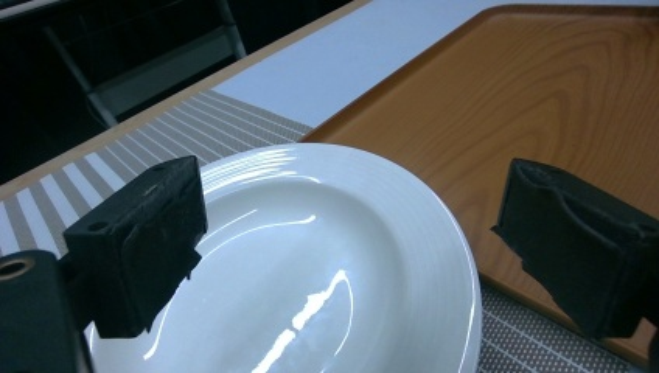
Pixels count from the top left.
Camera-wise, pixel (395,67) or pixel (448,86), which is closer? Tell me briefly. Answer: Should be pixel (448,86).
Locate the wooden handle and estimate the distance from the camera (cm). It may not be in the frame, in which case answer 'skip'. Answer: skip
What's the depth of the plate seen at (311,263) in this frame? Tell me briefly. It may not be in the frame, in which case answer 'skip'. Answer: Approximately 19.4 centimetres.
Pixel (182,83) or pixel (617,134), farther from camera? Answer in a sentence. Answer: Pixel (182,83) is farther.
